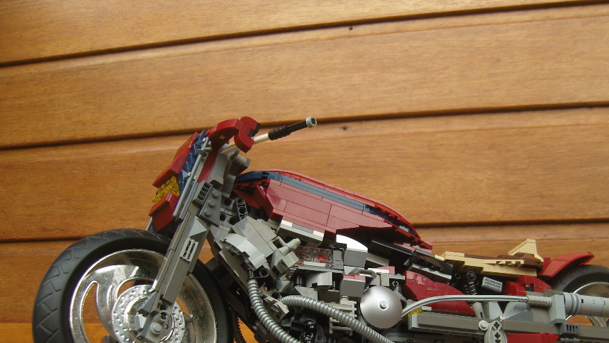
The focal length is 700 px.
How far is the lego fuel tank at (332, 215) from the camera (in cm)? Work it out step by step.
Edge pixels: (232, 190), (431, 246)
Physical size ~ 16.1 cm
Size in pixels = sqrt((431 - 232)**2 + (246 - 190)**2) = 207 px
Distance = focal length * physical size / size in pixels = 700 * 16.1 / 207 = 54.4 cm
